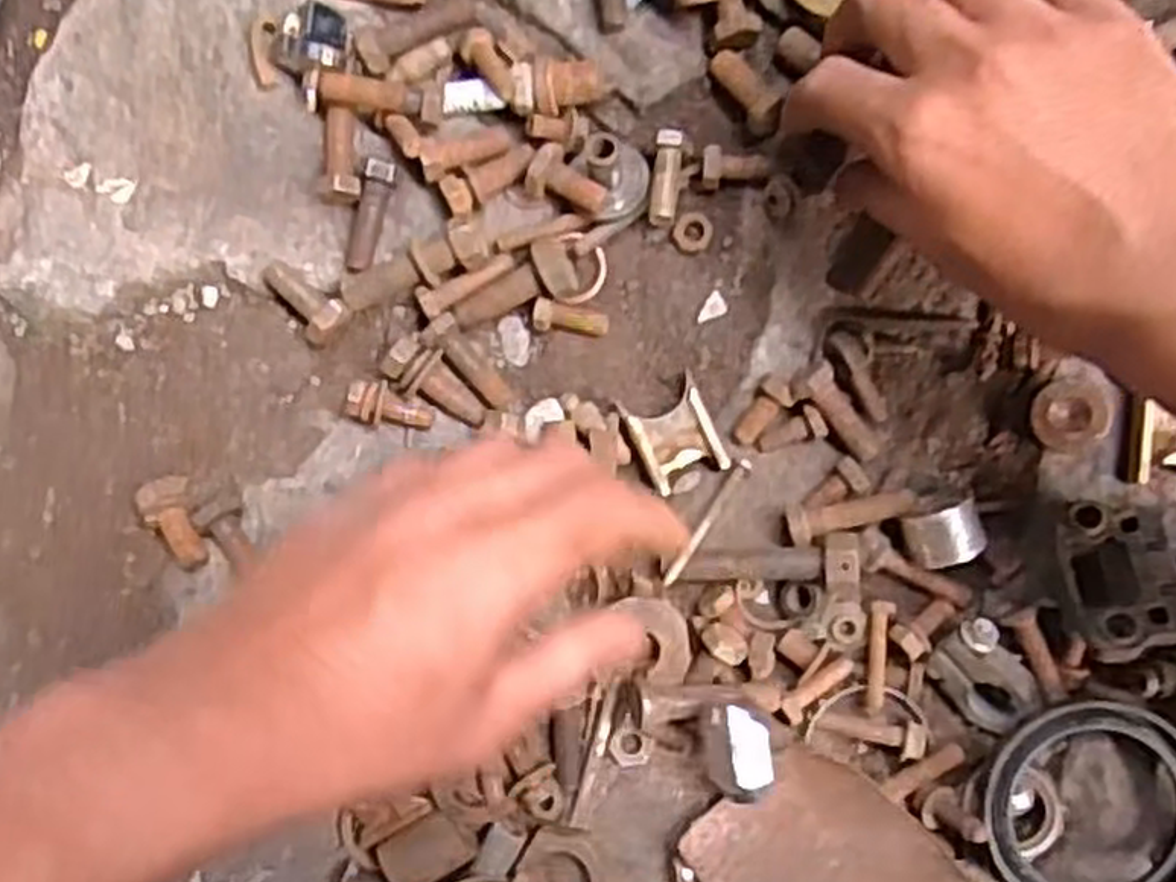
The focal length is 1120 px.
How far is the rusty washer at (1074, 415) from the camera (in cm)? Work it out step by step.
Edges: (1028, 415), (1110, 415)
Physical size ≈ 2.7 cm
Size in the image = 1110 - 1028 = 82 px
Distance = focal length * physical size / size in the image = 1120 * 2.7 / 82 = 36.9 cm
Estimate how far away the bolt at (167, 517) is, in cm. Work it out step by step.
Edges: (157, 478), (185, 570)
Physical size ≈ 3.5 cm
Size in the image = sqrt((185 - 157)^2 + (570 - 478)^2) = 96 px
Distance = focal length * physical size / size in the image = 1120 * 3.5 / 96 = 40.8 cm
